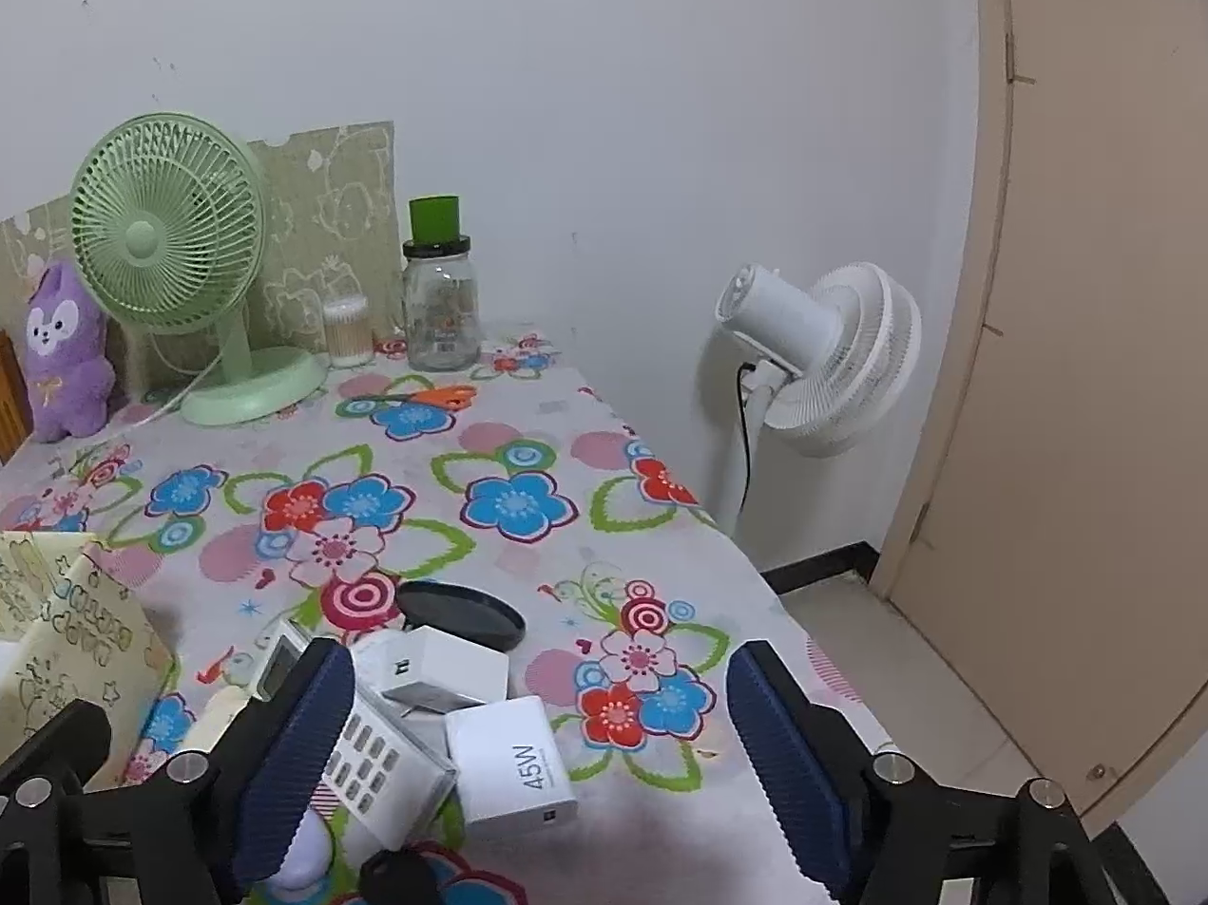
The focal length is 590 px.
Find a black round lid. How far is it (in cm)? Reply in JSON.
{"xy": [461, 612], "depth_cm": 30.3}
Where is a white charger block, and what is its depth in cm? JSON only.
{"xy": [514, 783], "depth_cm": 21.5}
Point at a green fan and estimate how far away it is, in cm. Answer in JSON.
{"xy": [165, 200], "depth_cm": 38.0}
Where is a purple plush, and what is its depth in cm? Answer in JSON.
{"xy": [70, 376], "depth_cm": 51.1}
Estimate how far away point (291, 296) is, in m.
0.666
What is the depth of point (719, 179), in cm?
72.8
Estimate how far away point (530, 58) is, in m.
0.575
